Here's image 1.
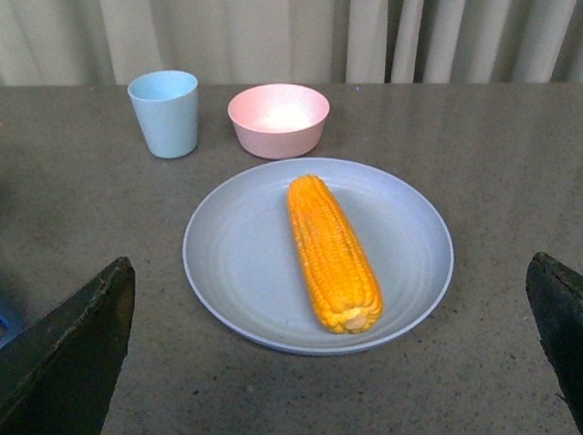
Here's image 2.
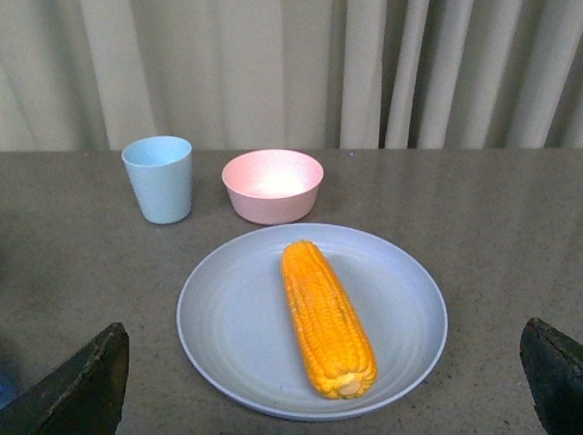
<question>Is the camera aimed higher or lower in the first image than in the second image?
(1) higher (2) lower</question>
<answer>(2) lower</answer>
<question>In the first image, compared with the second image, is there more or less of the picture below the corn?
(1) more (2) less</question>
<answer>(1) more</answer>
